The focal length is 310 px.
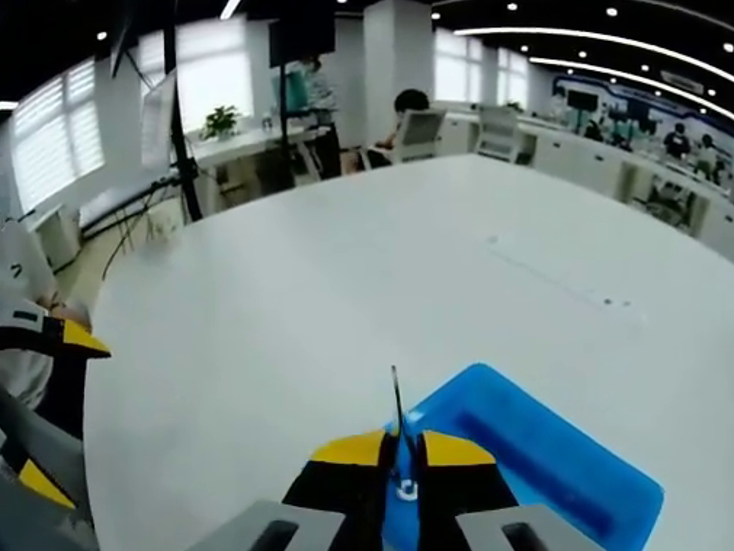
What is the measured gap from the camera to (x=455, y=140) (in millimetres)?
2856

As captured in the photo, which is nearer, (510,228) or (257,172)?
(510,228)

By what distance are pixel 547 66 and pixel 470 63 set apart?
211.5 cm

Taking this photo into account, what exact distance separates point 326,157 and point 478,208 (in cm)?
211.6

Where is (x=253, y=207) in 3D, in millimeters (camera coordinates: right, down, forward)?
(-254, -151, 642)

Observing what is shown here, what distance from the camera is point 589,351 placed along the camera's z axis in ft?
0.806

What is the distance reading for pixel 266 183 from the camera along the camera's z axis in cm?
252.0

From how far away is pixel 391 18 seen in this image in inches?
115.10

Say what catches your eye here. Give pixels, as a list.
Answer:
- thin metal tweezers (401, 417)

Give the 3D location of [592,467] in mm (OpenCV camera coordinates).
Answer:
(136, 121, 124)

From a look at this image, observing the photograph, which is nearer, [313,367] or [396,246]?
[313,367]

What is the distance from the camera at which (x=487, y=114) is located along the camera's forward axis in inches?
97.27

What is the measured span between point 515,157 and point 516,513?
9.623 feet

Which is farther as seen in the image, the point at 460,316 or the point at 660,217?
the point at 660,217

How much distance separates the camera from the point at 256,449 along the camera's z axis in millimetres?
197

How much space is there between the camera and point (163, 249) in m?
0.507

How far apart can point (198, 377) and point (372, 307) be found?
0.653ft

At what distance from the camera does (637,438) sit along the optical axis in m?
0.154
